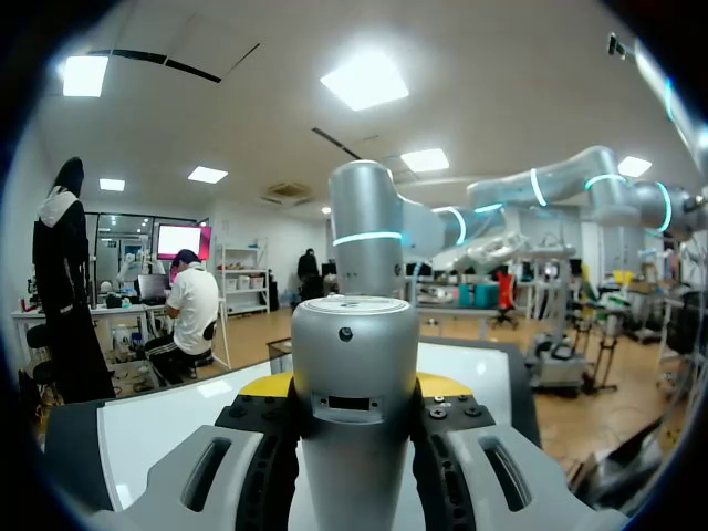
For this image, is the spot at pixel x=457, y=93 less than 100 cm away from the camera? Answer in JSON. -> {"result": false}
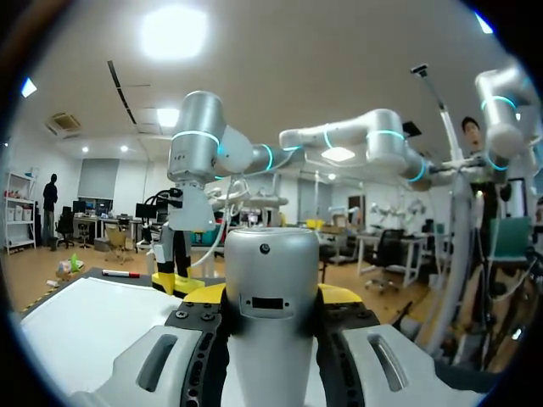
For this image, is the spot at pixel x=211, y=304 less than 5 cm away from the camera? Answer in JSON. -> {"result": false}
